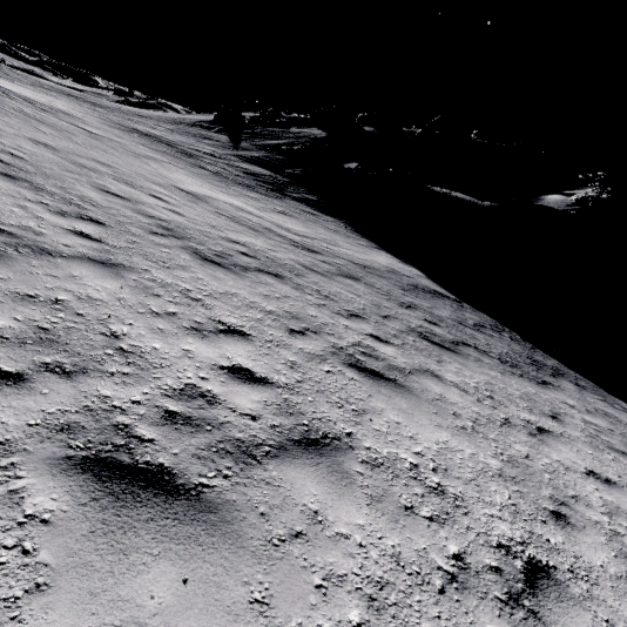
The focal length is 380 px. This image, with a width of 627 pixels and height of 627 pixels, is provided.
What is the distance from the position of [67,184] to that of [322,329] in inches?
276

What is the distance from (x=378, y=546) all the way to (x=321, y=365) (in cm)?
279

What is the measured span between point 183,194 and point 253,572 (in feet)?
45.2

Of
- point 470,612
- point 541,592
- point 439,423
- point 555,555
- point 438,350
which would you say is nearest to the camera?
point 470,612

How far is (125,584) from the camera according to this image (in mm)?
1987

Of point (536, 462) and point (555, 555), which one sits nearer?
point (555, 555)

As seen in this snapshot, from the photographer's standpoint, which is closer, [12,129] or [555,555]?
[555,555]

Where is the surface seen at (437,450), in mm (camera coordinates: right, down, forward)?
(1515, 1683, 4804)

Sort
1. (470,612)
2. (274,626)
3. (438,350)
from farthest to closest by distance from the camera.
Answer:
(438,350) > (470,612) > (274,626)

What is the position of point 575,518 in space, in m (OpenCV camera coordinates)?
(3.12, 2.44, 4.78)

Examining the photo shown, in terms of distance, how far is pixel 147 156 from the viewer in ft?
60.0

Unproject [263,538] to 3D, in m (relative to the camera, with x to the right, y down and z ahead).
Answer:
(-0.35, 1.54, 2.61)

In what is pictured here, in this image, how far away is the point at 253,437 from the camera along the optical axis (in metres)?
3.49

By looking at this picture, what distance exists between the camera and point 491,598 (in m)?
3.07

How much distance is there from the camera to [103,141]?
55.5 ft

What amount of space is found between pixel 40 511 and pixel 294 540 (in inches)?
63.8

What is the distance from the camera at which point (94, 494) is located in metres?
2.33

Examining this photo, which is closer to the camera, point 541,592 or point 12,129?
point 541,592

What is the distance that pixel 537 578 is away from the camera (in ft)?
11.5

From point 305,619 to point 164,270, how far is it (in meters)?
5.39

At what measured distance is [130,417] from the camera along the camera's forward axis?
3027mm

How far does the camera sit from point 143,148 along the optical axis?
20.6 meters

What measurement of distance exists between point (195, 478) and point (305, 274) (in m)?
8.13
